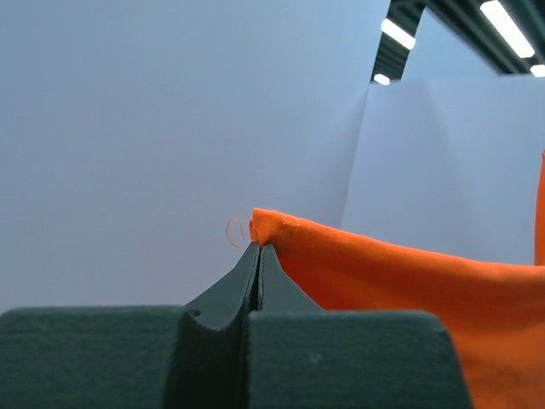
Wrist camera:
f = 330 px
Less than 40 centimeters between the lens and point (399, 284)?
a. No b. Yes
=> b
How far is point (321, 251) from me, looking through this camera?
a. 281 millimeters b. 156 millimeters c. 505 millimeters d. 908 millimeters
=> b
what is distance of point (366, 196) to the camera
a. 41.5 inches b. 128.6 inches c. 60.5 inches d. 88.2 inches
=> a
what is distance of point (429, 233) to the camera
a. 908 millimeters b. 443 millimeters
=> a
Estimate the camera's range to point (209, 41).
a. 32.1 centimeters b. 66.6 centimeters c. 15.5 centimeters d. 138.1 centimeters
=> b
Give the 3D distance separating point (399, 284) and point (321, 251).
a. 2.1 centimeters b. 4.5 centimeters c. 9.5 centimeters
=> b
